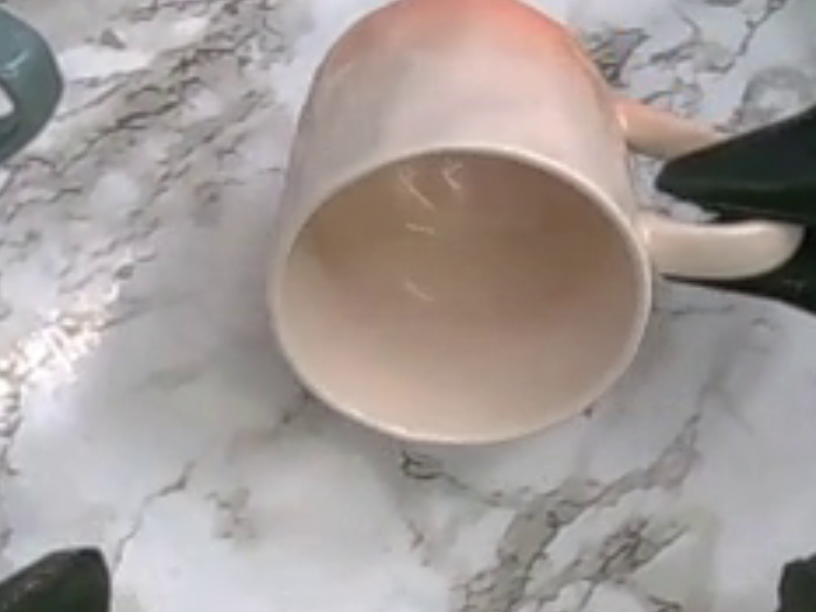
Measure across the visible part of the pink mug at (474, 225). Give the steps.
Actual span ≈ 10.6 cm
Edge pixels: (322, 62), (618, 380)
Span in the image = sqrt((618 - 322)^2 + (380 - 62)^2) = 434 px
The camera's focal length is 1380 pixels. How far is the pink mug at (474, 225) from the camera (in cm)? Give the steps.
Distance = focal length * actual span / span in the image = 1380 * 10.6 / 434 = 33.7 cm
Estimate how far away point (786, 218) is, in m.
0.315
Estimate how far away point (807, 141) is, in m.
0.327
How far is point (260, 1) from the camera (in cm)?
42.1
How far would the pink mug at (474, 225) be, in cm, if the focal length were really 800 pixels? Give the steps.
Distance = focal length * actual span / span in the image = 800 * 10.6 / 434 = 19.5 cm
